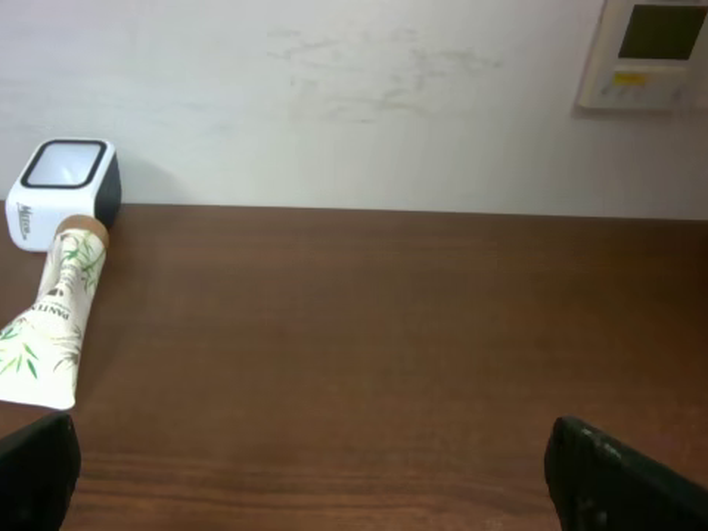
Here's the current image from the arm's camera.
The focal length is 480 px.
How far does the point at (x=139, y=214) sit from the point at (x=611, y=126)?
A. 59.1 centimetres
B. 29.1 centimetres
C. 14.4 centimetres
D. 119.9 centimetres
A

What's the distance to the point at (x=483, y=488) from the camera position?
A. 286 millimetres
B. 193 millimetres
A

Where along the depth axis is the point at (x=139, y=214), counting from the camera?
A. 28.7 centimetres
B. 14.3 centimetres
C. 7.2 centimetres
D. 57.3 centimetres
D

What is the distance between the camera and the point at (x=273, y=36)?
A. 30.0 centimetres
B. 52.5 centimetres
B

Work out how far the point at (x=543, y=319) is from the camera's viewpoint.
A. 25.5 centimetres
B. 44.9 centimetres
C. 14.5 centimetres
B

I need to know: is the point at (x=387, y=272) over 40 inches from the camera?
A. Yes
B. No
B

